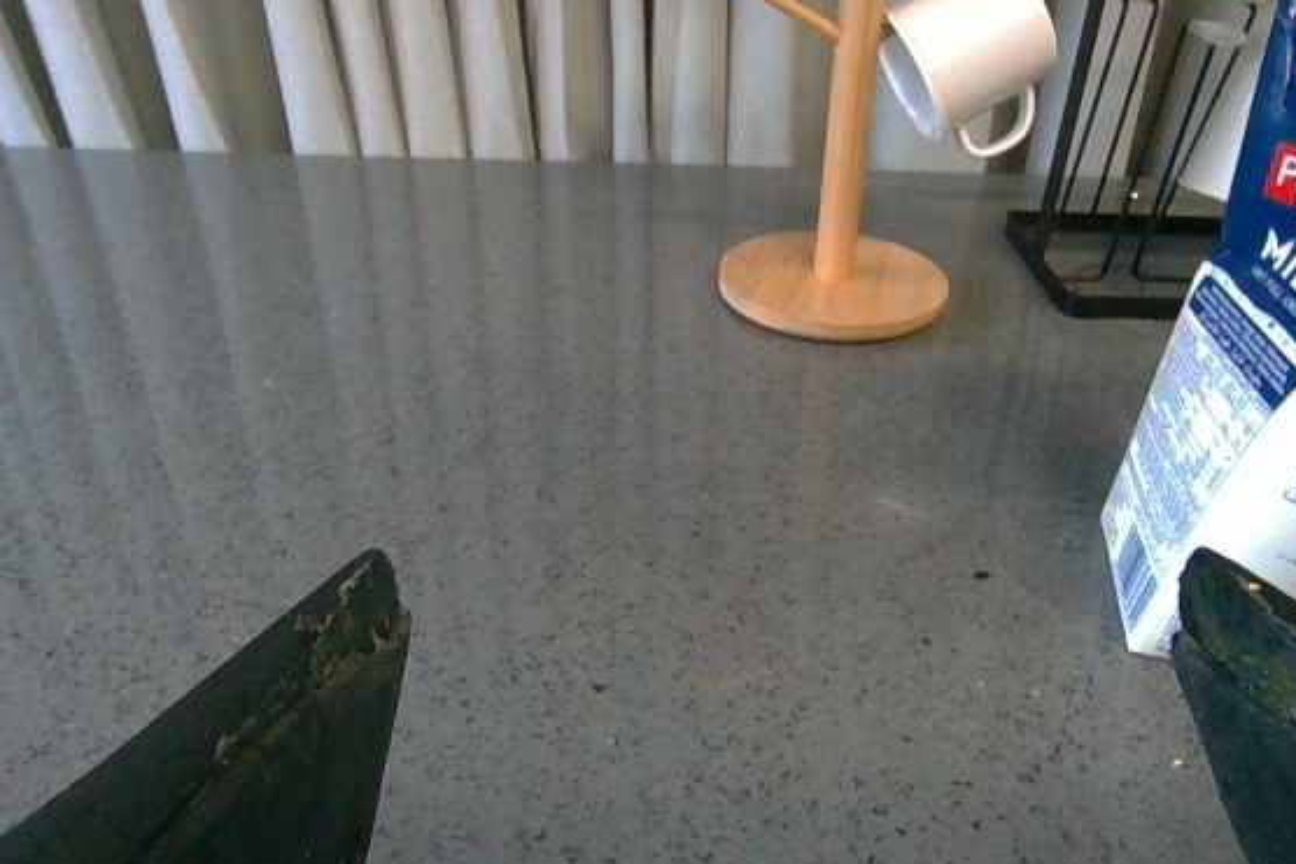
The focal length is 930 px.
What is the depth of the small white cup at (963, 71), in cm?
46.5
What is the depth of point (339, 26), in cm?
68.0
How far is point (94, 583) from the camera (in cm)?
31.1
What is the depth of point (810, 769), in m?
0.26
